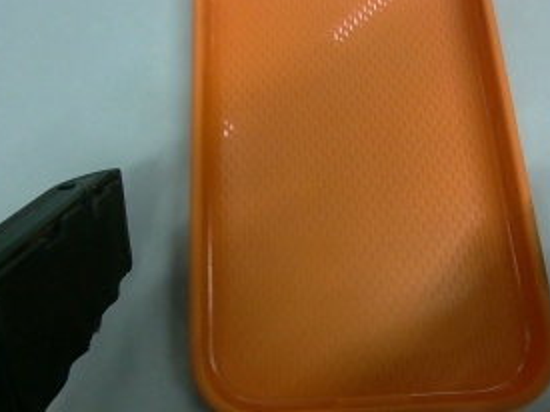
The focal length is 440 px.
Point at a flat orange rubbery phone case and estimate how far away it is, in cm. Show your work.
Location: (363, 193)
Edge pixels: (193, 172), (525, 172)
Size in the image = 525 - 193 = 332 px
Real size: about 7.9 cm
Distance = focal length * real size / size in the image = 440 * 7.9 / 332 = 10.5 cm
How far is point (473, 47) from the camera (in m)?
0.116
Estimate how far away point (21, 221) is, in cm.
6.8
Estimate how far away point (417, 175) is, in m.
0.107
